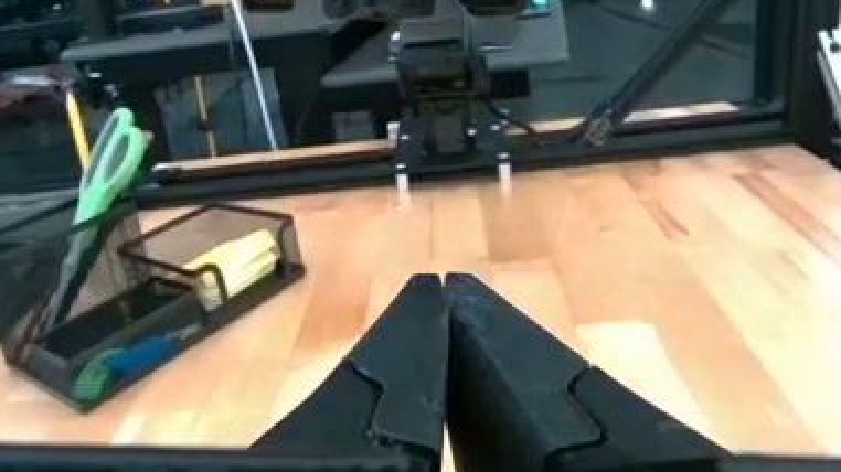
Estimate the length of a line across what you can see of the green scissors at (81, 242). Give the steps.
Real span ≈ 15.9 cm
Edge pixels: (46, 329), (134, 115)
Span in pixels = √((134 − 46)² + (329 − 115)²) = 231 px
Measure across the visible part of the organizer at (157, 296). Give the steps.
Real span ≈ 11.5 cm
Edge pixels: (115, 208), (175, 355)
Span in pixels = √((175 − 115)² + (355 − 208)²) = 159 px
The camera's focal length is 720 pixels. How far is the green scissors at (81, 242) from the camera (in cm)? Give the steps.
Distance = focal length × real span ÷ span in pixels = 720 × 15.9 ÷ 231 = 49.6 cm
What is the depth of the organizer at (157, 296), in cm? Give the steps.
Distance = focal length × real span ÷ span in pixels = 720 × 11.5 ÷ 159 = 52.1 cm
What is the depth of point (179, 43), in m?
1.11
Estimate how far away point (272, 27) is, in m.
1.10
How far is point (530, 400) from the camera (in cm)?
6.7
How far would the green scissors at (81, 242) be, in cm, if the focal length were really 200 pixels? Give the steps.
Distance = focal length × real span ÷ span in pixels = 200 × 15.9 ÷ 231 = 13.8 cm
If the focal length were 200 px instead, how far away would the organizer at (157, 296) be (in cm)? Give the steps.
Distance = focal length × real span ÷ span in pixels = 200 × 11.5 ÷ 159 = 14.5 cm
